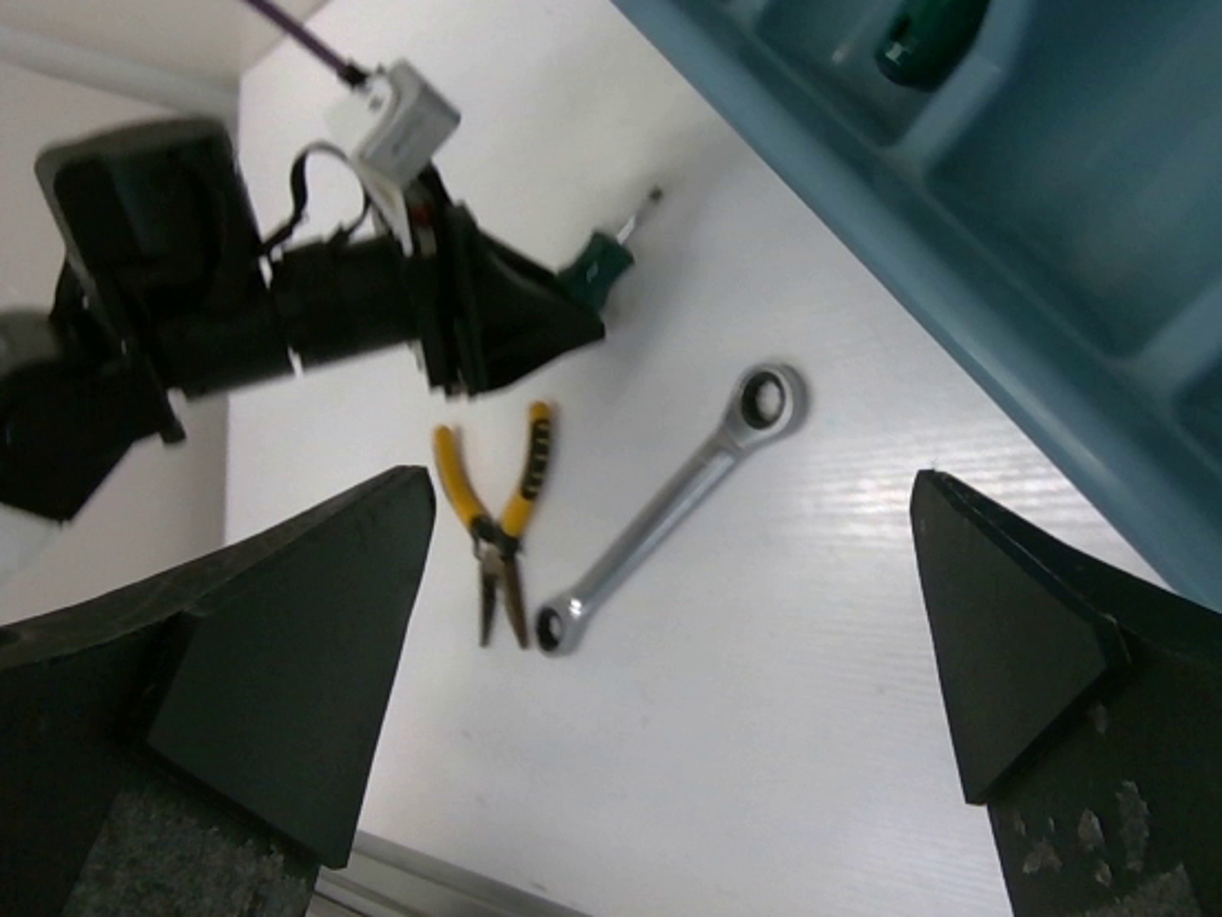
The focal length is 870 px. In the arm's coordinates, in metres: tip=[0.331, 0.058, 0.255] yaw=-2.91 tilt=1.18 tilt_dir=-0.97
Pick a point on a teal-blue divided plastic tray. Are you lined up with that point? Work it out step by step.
Teal-blue divided plastic tray: pixel (1132, 213)
Where the gripper would land, going straight down: (1105, 508)
Error right in the picture ≈ 0.023 m
Error up in the picture ≈ 0.105 m
Picture right, in the arm's axes = (cos(yaw), sin(yaw)) = (cos(-2.91), sin(-2.91)) = (-0.973, -0.230)
Picture up, in the arm's axes = (-sin(yaw), cos(yaw)) = (0.230, -0.973)
Move = error right × picture right + error up × picture up = 0.023 × (-0.973, -0.230) + 0.105 × (0.230, -0.973) = (0.002, -0.107) m
Goal = tip + move = (0.331, 0.058) + (0.002, -0.107) = (0.333, -0.049) m
Length of the move = √(0.002² + (-0.107)²) = 0.107 m
Lined up (within 0.02 m)? 0.107 ≥ 0.02, so no
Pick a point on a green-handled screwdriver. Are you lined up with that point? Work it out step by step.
Green-handled screwdriver: pixel (935, 25)
Where the gripper would land, going straight down: (1105, 508)
Error right in the picture ≈ -0.042 m
Error up in the picture ≈ 0.197 m
Picture right, in the arm's axes = (cos(yaw), sin(yaw)) = (cos(-2.91), sin(-2.91)) = (-0.973, -0.230)
Picture up, in the arm's axes = (-sin(yaw), cos(yaw)) = (0.230, -0.973)
Move = error right × picture right + error up × picture up = -0.042 × (-0.973, -0.230) + 0.197 × (0.230, -0.973) = (0.086, -0.182) m
Goal = tip + move = (0.331, 0.058) + (0.086, -0.182) = (0.417, -0.124) m
Length of the move = √(0.086² + (-0.182)²) = 0.201 m
Lined up (within 0.02 m)? 0.201 ≥ 0.02, so no
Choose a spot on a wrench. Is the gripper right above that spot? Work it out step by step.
Wrench: pixel (767, 402)
Where the gripper would land, going straight down: (1105, 508)
Error right in the picture ≈ -0.153 m
Error up in the picture ≈ 0.054 m
Picture right, in the arm's axes = (cos(yaw), sin(yaw)) = (cos(-2.91), sin(-2.91)) = (-0.973, -0.230)
Picture up, in the arm's axes = (-sin(yaw), cos(yaw)) = (0.230, -0.973)
Move = error right × picture right + error up × picture up = -0.153 × (-0.973, -0.230) + 0.054 × (0.230, -0.973) = (0.161, -0.017) m
Goal = tip + move = (0.331, 0.058) + (0.161, -0.017) = (0.492, 0.041) m
Length of the move = √(0.161² + (-0.017)²) = 0.162 m
Lined up (within 0.02 m)? 0.162 ≥ 0.02, so no
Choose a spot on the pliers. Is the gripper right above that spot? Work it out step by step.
Pliers: pixel (496, 539)
Where the gripper would land, going straight down: (1105, 508)
Error right in the picture ≈ -0.358 m
Error up in the picture ≈ -0.015 m
Picture right, in the arm's axes = (cos(yaw), sin(yaw)) = (cos(-2.91), sin(-2.91)) = (-0.973, -0.230)
Picture up, in the arm's axes = (-sin(yaw), cos(yaw)) = (0.230, -0.973)
Move = error right × picture right + error up × picture up = -0.358 × (-0.973, -0.230) + (-0.015) × (0.230, -0.973) = (0.345, 0.097) m
Goal = tip + move = (0.331, 0.058) + (0.345, 0.097) = (0.676, 0.155) m
Length of the move = √(0.345² + 0.097²) = 0.358 m
Lined up (within 0.02 m)? 0.358 ≥ 0.02, so no
